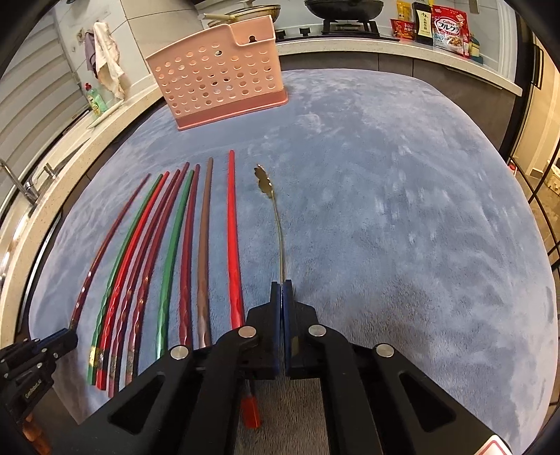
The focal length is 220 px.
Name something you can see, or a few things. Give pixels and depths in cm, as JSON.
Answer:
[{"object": "gold flower-bowl spoon", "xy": [276, 209], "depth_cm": 16.4}, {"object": "mat", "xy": [402, 209], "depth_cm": 14.3}]

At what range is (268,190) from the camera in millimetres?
176

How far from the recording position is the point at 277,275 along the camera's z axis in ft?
0.44

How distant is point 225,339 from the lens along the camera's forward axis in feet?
0.24

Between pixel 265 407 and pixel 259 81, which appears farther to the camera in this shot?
pixel 259 81

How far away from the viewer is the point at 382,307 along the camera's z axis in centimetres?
11.0

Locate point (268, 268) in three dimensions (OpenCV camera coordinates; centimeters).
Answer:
(-0.8, 2.2, 13.8)

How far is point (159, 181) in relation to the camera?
221 millimetres

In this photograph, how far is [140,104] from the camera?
440 mm

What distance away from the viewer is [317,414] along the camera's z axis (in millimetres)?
84

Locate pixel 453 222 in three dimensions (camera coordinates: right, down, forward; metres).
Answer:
(0.131, -0.010, 0.127)

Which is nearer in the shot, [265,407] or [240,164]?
[265,407]

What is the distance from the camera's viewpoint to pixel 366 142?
19.3 centimetres

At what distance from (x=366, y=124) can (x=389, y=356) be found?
0.24m

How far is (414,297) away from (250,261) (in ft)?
0.35

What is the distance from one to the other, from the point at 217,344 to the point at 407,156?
0.21 metres

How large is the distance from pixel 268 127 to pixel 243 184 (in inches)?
3.98
